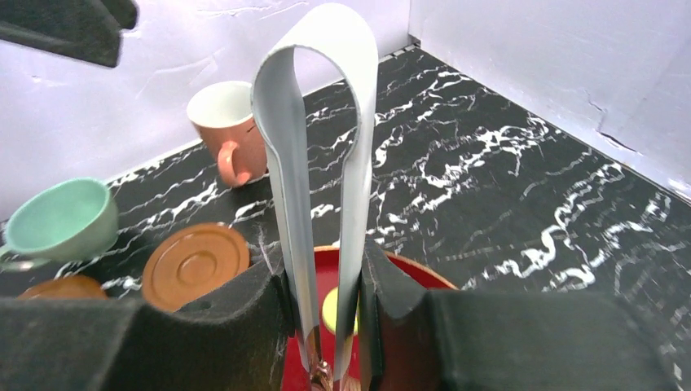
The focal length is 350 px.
Input: Estimate the distance between the fingertips and the teal cup @ column 61, row 215. Report lengths in m. Answer in JSON.
Output: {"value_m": 0.374}
